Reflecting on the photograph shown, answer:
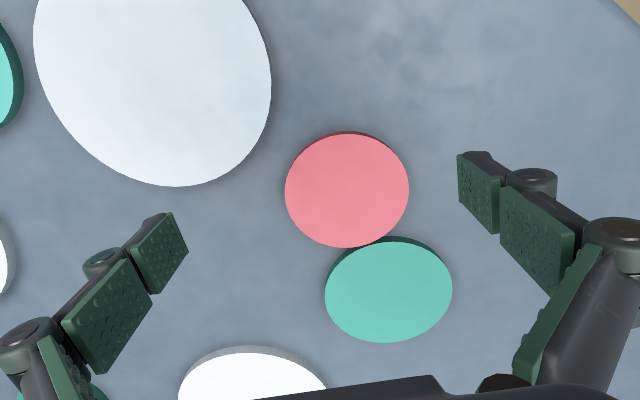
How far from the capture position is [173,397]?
440 millimetres

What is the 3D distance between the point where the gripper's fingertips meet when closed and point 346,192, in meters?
0.139

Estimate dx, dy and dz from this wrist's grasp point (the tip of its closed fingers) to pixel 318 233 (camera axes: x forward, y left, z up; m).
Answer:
(0.154, -0.002, -0.028)

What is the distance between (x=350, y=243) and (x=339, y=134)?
0.105m

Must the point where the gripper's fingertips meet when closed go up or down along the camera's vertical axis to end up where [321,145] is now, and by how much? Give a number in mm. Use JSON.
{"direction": "up", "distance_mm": 48}

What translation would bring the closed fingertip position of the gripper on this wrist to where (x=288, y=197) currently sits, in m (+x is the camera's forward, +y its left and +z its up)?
(0.139, 0.025, 0.005)

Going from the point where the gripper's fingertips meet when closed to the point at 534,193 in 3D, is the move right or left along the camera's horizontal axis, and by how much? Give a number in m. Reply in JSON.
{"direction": "right", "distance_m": 0.074}

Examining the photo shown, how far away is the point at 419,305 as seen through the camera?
14.16 inches

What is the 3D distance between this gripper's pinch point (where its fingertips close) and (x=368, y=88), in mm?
150

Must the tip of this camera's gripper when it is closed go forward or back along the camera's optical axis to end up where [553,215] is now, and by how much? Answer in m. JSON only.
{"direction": "back", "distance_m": 0.068}

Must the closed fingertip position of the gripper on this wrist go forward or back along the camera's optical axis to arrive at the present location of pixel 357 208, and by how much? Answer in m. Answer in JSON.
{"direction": "forward", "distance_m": 0.143}

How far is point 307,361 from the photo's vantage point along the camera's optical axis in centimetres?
41.1

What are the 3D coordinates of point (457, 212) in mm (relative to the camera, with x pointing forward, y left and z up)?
(326, -129, -12)

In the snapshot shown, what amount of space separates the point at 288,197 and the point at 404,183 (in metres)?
0.103

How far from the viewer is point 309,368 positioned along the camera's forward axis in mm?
406

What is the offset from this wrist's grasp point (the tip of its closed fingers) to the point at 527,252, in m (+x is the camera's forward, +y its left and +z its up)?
(-0.060, -0.069, -0.014)

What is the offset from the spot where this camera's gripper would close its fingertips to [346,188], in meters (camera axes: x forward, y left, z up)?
(0.135, -0.026, 0.013)

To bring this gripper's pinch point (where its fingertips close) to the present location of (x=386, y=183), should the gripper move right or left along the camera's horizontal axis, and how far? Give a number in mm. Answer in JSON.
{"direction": "right", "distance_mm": 61}

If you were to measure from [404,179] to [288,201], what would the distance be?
104mm

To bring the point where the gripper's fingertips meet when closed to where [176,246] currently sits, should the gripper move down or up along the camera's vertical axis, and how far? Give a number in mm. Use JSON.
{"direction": "down", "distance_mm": 20}
